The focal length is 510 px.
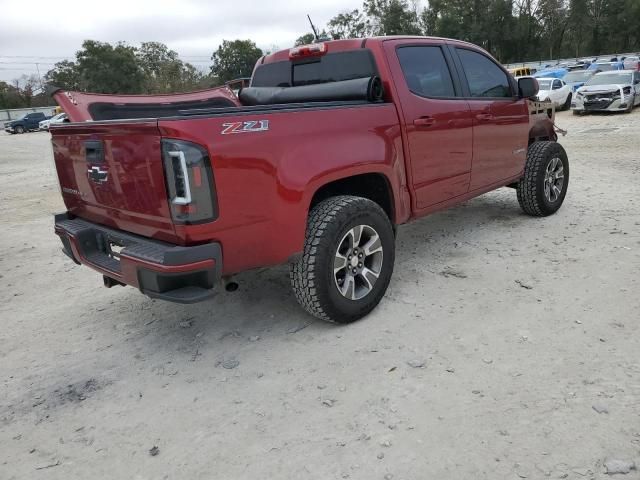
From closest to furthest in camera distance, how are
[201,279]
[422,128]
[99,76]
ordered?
1. [201,279]
2. [422,128]
3. [99,76]

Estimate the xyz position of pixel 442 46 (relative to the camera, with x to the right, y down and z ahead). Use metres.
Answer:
(1.05, -1.66, 4.41)

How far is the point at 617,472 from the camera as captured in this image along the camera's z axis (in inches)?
84.1

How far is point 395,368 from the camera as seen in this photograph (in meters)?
3.01

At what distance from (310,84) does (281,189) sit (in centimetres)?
175

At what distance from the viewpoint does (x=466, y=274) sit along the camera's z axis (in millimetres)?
4348

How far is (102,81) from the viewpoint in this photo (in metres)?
54.1

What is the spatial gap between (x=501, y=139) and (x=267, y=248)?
2977 millimetres

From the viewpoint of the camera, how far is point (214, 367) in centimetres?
320

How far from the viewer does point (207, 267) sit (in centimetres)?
275

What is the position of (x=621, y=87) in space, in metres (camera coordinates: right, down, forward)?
(10.31, -5.21, 17.58)

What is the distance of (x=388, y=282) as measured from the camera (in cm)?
374

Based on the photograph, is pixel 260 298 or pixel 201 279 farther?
pixel 260 298

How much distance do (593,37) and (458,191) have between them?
69.4m

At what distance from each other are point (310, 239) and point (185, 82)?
53461 mm

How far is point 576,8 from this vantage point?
198 feet

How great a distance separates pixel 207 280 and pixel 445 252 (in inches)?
111

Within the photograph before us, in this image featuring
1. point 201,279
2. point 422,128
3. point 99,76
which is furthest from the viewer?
point 99,76

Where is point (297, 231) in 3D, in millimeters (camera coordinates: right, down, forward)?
(-135, -51, 3096)

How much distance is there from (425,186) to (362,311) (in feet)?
3.87

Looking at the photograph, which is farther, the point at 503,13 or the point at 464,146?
the point at 503,13

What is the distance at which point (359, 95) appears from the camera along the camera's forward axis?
12.2ft

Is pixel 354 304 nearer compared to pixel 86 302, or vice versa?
pixel 354 304
